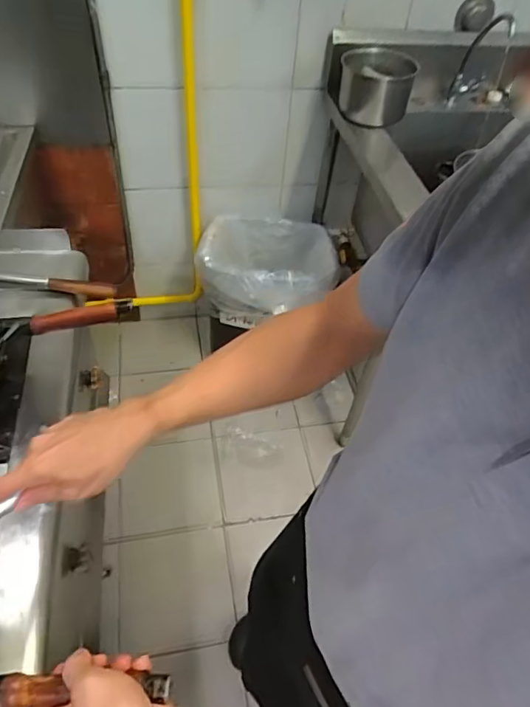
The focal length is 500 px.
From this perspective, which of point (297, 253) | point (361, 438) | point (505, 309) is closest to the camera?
point (505, 309)

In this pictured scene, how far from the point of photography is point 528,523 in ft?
0.798

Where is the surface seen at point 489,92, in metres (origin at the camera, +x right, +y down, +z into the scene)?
(0.647, -0.751, 1.426)

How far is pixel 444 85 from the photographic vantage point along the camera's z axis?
1494 millimetres

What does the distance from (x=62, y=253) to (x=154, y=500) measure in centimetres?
75.0

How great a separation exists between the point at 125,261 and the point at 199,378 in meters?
1.443

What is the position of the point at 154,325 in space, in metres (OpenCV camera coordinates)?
(-0.423, -0.109, 1.900)

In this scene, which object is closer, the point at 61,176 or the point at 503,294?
the point at 503,294

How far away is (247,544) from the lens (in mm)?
1422

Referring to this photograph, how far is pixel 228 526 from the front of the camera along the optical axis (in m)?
1.451

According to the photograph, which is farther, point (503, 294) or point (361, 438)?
point (361, 438)

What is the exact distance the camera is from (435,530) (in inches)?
12.05

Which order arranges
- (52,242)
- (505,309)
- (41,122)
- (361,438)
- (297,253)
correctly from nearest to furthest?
(505,309), (361,438), (52,242), (41,122), (297,253)

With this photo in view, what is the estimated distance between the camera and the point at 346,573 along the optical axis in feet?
1.347

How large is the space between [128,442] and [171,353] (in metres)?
1.509

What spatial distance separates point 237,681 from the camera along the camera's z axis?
121.2 cm

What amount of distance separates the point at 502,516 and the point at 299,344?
0.866 ft

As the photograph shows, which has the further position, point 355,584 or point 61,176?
point 61,176

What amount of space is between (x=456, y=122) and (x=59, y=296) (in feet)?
3.900

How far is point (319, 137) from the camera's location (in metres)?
1.520

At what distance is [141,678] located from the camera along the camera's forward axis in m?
0.417

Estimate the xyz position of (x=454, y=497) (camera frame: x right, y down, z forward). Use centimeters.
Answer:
(11.0, 8.3, 28.8)

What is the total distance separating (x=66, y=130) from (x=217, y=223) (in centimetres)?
49.5
